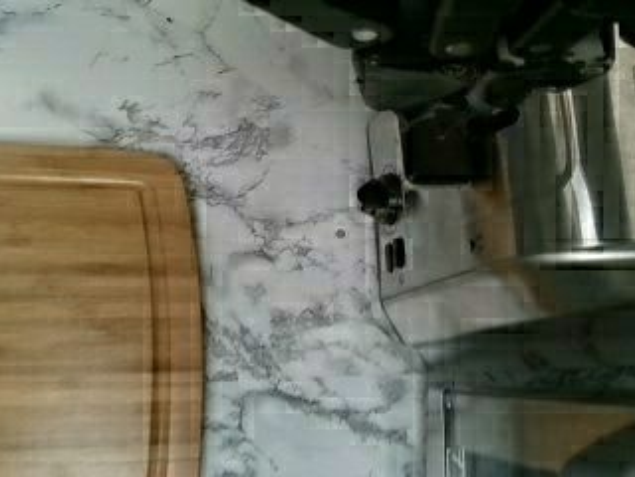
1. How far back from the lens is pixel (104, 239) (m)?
0.34 metres.
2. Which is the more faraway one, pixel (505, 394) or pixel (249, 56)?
Pixel (249, 56).
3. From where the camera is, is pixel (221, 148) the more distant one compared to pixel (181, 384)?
Yep.
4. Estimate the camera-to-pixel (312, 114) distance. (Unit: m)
0.40 metres.
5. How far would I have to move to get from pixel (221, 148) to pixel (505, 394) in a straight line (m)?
0.22 metres.
